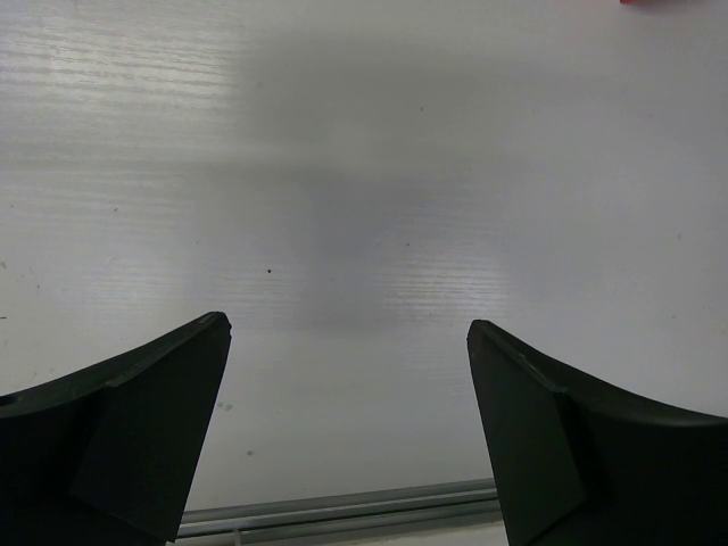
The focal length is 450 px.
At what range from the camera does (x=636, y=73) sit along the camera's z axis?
23.8 cm

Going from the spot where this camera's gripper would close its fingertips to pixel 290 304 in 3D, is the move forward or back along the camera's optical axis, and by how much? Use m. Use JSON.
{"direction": "forward", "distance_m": 0.097}

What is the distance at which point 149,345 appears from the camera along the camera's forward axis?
11.1cm

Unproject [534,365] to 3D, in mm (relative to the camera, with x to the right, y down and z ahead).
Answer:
(38, 20, 99)

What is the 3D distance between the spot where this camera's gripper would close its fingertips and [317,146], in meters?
0.107

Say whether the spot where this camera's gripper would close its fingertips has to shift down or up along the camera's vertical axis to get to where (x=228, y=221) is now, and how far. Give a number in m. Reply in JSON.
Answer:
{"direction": "up", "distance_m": 0.045}

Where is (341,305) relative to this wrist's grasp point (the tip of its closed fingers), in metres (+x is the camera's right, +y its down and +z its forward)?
(-0.006, -0.001, 0.104)

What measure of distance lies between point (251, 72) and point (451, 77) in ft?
0.313

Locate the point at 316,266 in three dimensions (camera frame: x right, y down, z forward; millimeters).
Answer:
(-25, -6, 242)

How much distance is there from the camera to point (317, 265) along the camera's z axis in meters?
0.241

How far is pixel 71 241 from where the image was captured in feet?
0.689

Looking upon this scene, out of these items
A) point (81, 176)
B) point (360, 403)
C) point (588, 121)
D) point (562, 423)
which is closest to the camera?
point (562, 423)

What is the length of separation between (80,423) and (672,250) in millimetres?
332

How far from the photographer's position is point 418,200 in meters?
0.239

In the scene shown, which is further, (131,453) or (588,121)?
(588,121)

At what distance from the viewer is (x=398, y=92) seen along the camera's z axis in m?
0.216

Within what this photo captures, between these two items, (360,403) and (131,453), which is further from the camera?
(360,403)

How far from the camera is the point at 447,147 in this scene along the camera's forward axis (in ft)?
0.760

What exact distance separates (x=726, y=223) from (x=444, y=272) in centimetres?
19.7

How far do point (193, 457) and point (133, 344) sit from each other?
0.448ft

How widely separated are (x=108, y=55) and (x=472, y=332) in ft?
0.608

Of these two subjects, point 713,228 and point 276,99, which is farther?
point 713,228

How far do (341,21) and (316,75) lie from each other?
2.6cm

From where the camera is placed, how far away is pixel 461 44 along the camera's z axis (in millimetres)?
214

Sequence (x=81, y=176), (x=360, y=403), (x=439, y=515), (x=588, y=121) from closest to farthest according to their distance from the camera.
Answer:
(x=81, y=176)
(x=588, y=121)
(x=360, y=403)
(x=439, y=515)

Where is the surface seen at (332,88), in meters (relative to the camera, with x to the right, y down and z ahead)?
(-0.015, -0.089, 0.209)

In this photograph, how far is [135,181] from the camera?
20.6 cm
